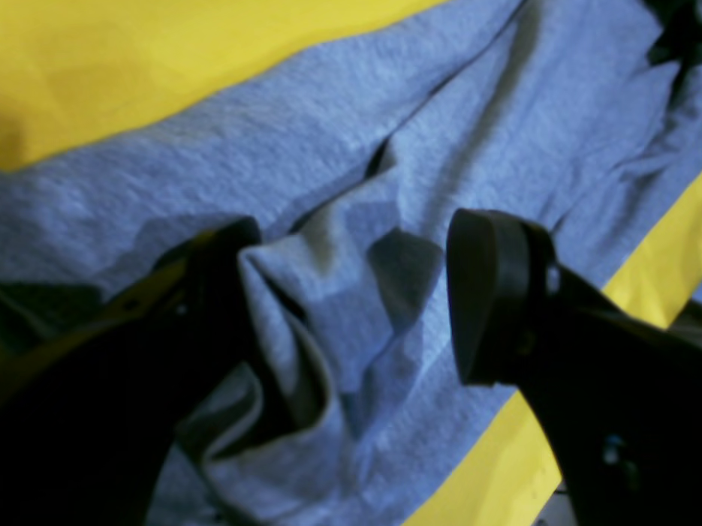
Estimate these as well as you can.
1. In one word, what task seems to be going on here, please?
Grasping
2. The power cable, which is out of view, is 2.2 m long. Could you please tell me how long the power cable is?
The power cable is 2.2 m long.
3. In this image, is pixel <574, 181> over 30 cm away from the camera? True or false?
False.
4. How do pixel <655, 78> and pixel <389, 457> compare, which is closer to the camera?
pixel <389, 457>
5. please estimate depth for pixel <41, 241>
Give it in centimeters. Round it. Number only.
9
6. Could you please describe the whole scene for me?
A soft, blue-grey piece of fabric lies wrinkled across a bright yellow surface. Dark gripper fingers reach in from the lower left and lower right, with a raised fold of the fabric between them.
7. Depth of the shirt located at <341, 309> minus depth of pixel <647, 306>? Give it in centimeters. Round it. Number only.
-18
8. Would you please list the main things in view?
Blue-grey fabric, yellow surface, dark gripper fingers
